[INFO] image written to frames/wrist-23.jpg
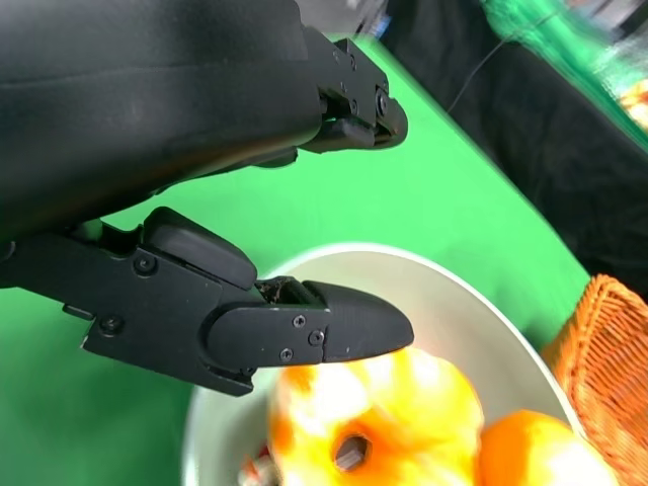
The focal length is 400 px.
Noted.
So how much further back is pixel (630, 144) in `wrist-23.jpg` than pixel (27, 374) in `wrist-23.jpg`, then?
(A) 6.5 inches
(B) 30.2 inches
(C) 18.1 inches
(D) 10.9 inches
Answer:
C
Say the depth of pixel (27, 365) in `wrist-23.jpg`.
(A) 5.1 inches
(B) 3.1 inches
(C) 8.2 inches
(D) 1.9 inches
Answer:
C
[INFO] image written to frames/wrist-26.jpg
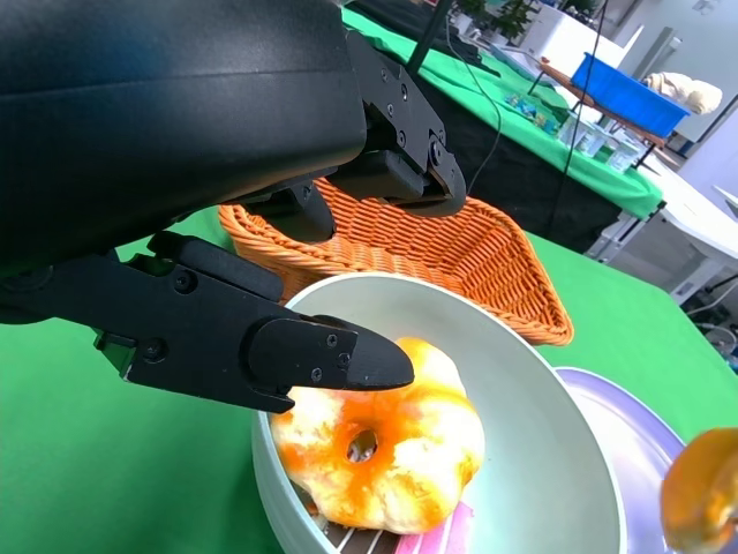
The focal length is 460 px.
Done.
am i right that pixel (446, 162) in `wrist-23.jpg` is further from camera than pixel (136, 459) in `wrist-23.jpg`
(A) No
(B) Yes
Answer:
B
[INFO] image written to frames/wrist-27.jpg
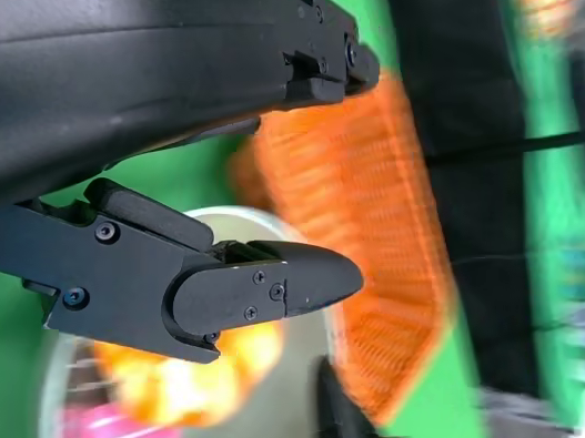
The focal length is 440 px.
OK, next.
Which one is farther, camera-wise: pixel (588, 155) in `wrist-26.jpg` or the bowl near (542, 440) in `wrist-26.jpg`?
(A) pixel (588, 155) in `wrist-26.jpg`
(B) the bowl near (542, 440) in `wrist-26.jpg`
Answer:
A
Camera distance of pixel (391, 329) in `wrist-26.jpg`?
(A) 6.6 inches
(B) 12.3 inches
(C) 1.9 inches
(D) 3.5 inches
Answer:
B
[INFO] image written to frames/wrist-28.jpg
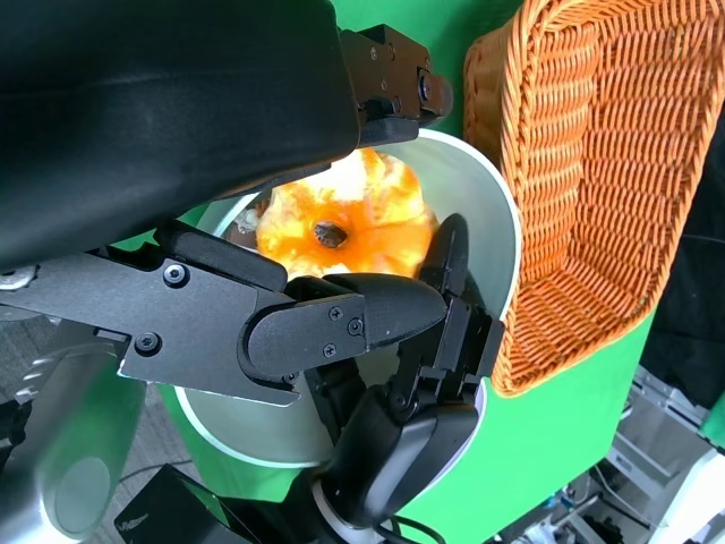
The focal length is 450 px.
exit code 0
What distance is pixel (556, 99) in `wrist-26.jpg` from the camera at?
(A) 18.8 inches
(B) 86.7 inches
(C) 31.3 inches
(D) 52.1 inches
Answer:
D
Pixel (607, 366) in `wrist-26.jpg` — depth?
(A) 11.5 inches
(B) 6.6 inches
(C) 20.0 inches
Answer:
C
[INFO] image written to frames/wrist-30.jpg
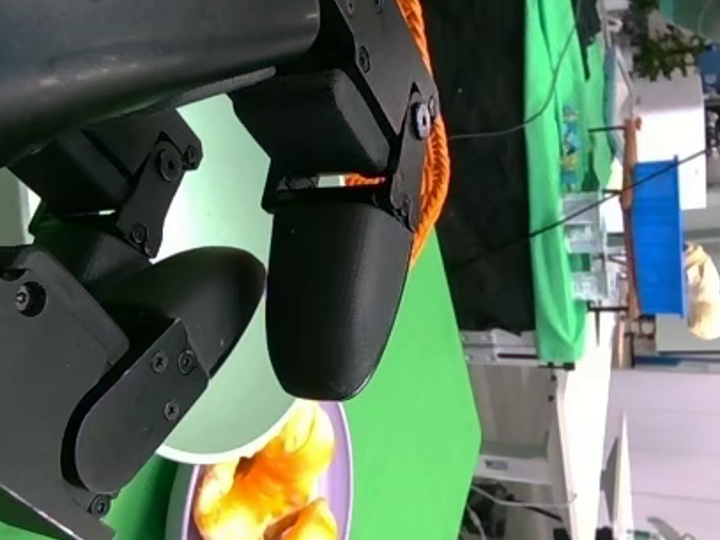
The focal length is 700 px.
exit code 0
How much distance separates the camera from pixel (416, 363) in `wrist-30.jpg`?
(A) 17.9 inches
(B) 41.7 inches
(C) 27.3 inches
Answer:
C
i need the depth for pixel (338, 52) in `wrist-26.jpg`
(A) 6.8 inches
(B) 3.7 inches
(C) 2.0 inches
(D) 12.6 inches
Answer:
B
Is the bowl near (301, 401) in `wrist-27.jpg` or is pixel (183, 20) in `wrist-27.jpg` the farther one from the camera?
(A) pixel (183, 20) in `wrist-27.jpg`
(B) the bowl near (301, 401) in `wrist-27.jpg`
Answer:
B
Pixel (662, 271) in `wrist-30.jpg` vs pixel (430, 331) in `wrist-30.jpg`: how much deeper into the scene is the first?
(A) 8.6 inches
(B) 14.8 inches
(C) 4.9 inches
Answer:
B
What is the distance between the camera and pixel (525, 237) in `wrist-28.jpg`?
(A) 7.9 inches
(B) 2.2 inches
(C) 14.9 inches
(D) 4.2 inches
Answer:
C
